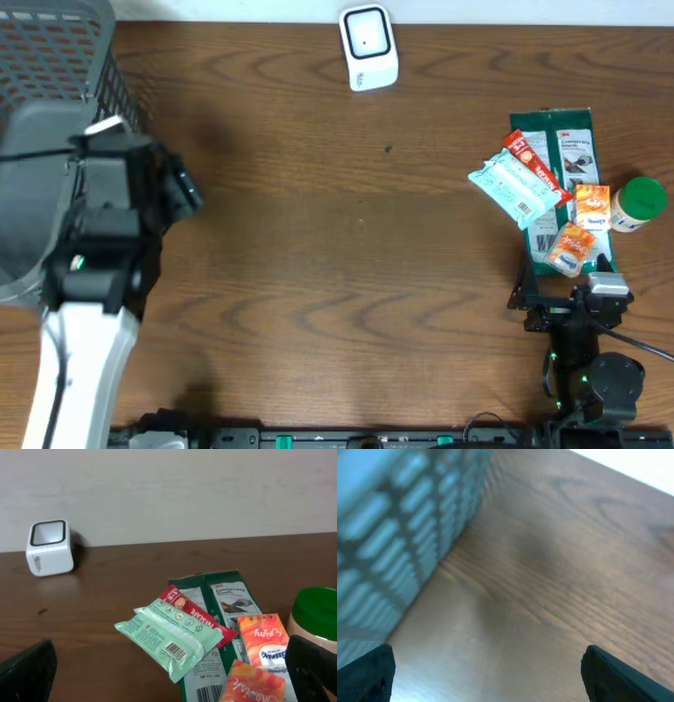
closer one (the spot at (x=461, y=504), the spot at (x=577, y=607)) = the spot at (x=461, y=504)
distance camera to the spot at (x=469, y=557) = 36cm
direct distance the spot at (x=581, y=478)–the spot at (x=461, y=504) = 31cm
